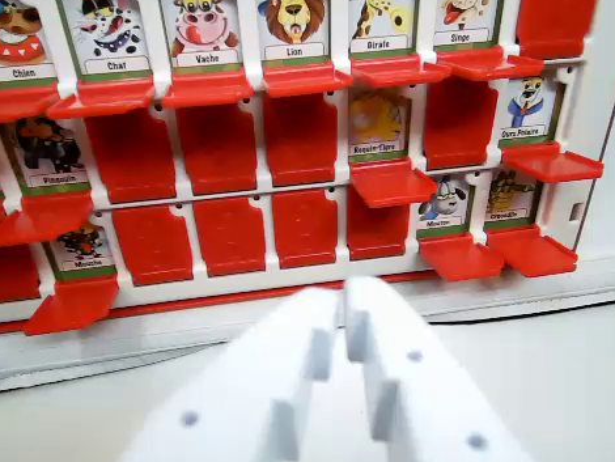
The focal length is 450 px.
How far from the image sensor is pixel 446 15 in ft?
0.56

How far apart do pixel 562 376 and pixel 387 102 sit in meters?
0.16

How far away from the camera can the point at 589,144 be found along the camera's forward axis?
0.641 feet

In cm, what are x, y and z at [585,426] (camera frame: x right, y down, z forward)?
(12.7, 8.9, 20.9)

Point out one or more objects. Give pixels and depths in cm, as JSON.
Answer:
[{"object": "girafe card", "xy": [380, 4], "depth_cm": 16.5}, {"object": "vache card", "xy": [204, 17], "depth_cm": 15.8}, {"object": "lion", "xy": [293, 12], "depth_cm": 16.1}]

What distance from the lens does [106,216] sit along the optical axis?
179 mm

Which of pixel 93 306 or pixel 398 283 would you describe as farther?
pixel 398 283

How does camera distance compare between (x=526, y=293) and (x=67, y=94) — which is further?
(x=526, y=293)

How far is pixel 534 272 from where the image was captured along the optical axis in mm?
188

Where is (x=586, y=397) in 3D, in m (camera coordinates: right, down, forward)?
(0.132, 0.079, 0.217)

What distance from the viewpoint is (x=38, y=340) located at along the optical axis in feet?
0.65

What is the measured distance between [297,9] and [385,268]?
4.48 inches

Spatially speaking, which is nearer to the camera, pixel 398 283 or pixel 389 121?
pixel 389 121

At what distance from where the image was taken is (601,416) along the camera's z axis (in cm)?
21.2

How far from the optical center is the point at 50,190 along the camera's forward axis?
17.6 cm

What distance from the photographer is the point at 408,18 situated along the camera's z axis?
0.17 m

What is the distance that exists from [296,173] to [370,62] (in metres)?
0.05

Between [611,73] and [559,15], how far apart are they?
35mm
